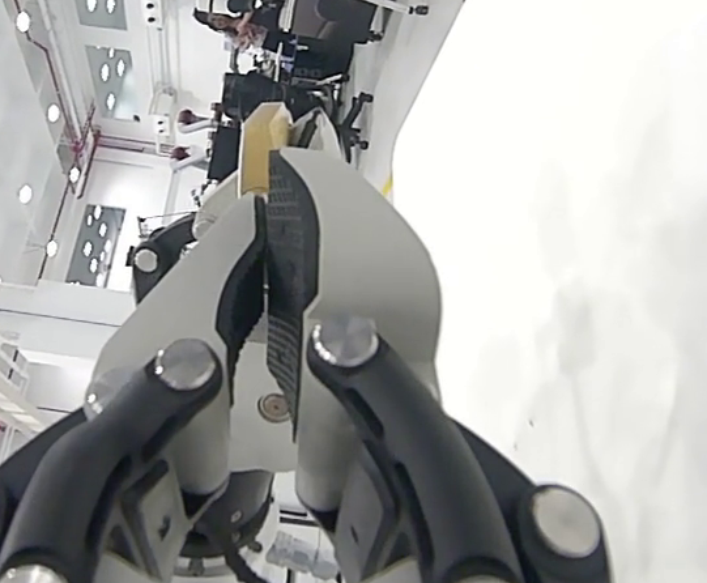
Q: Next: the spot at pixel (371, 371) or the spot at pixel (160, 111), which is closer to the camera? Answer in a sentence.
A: The spot at pixel (371, 371) is the nearer one.
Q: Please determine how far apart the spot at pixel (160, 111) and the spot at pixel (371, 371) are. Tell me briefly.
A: Roughly 6.24 meters in a straight line.
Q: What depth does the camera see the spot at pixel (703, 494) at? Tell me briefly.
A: 0.25 meters or so.
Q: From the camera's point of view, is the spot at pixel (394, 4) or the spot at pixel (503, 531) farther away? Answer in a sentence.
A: I think the spot at pixel (394, 4).
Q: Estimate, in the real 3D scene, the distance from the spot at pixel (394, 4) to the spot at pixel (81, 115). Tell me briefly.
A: Just about 3.50 meters.
